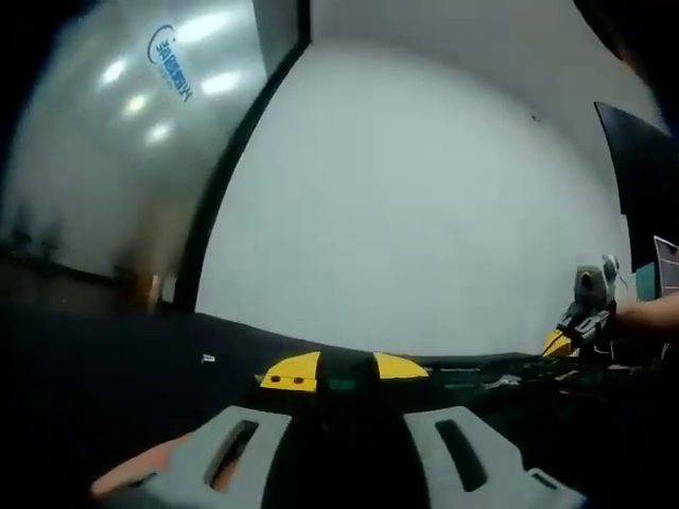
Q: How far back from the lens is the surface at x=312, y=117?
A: 29.9 in
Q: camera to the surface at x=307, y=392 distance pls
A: 2.8 in
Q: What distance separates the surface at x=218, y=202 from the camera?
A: 25.7 in
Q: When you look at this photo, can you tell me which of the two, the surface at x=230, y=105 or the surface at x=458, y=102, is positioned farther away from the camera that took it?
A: the surface at x=458, y=102
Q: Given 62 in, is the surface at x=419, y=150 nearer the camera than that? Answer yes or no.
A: yes
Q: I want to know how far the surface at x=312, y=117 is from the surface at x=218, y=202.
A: 18.9 in
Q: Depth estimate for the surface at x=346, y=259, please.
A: 26.1 in
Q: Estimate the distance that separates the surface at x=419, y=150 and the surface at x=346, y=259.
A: 20.1 in
